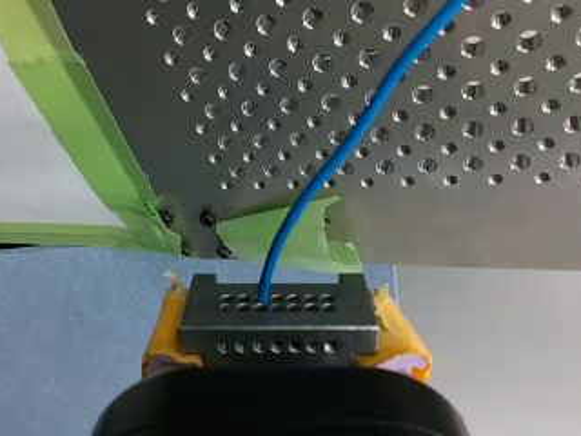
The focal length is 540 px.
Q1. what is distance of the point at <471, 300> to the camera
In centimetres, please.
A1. 36.0 cm

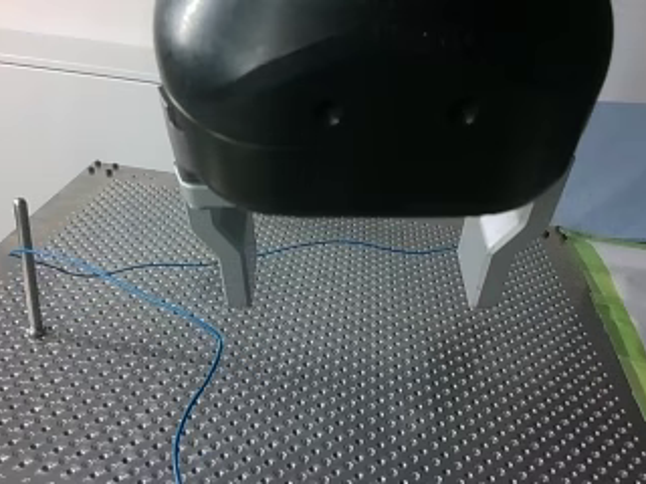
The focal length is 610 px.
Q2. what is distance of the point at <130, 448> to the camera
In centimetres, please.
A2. 53.1 cm

